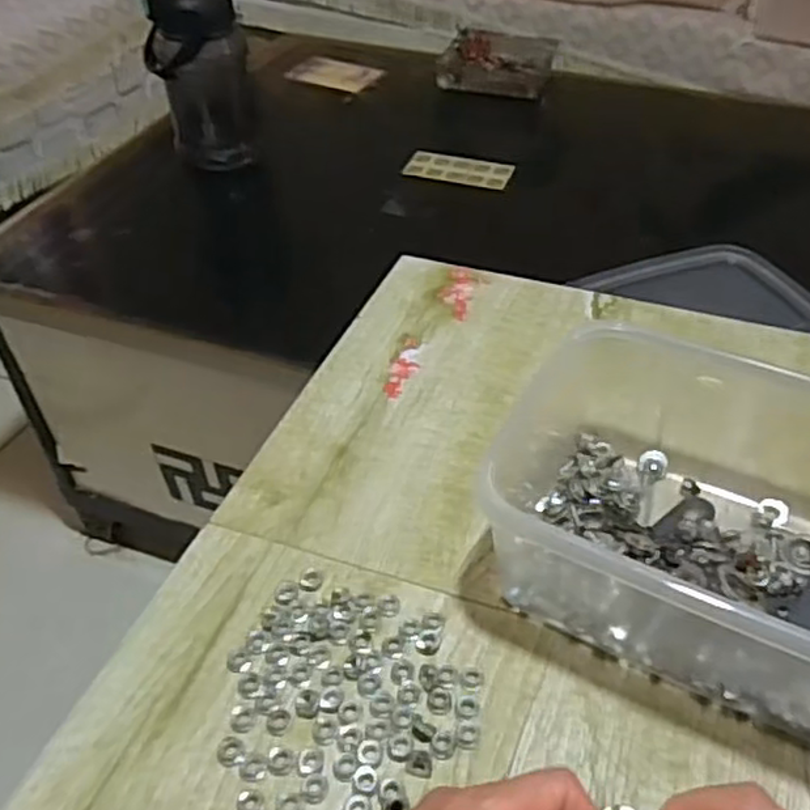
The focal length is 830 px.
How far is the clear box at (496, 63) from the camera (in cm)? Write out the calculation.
Opposite edges: (439, 57), (551, 72)
Actual size ≈ 16.4 cm
Apparent size = √((551 - 439)² + (72 - 57)²) = 113 px
Distance from the camera = focal length × actual size / apparent size = 830 × 16.4 / 113 = 120.5 cm
